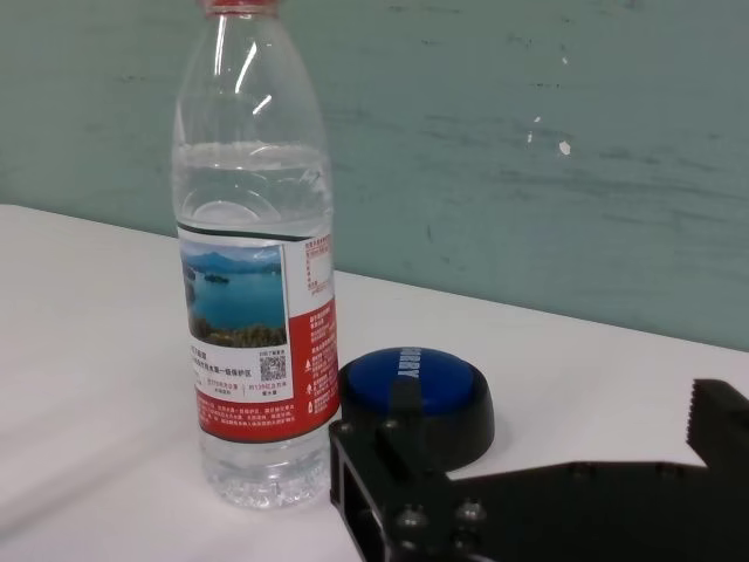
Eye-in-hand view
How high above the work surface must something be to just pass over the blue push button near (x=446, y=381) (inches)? 1.6
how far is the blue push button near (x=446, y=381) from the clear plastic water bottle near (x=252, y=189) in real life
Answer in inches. 5.5
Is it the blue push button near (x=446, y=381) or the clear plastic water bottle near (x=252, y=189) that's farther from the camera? blue push button
